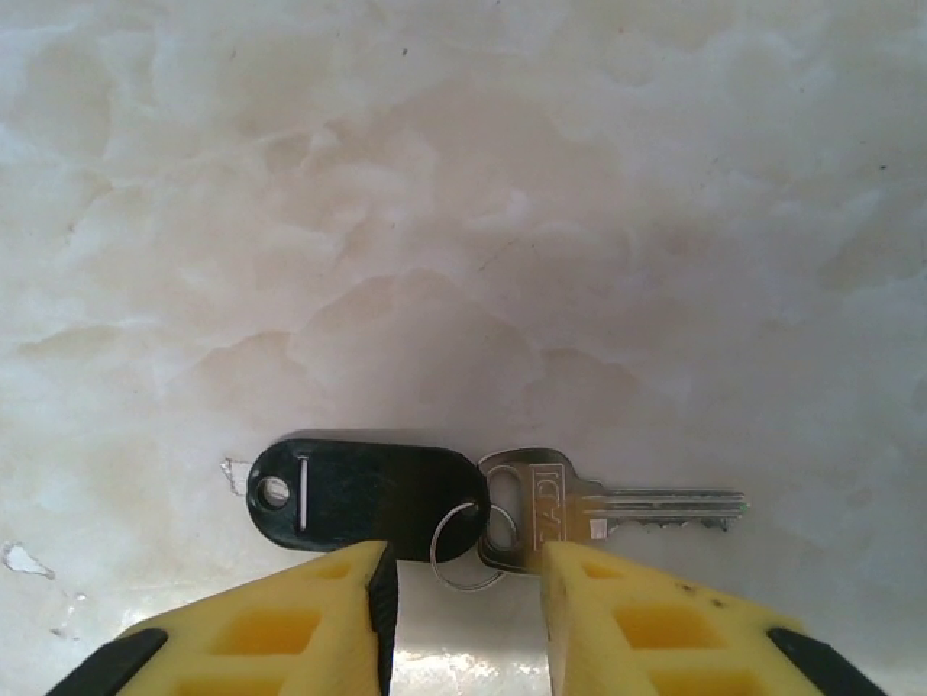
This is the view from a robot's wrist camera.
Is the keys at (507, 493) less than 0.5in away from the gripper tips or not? no
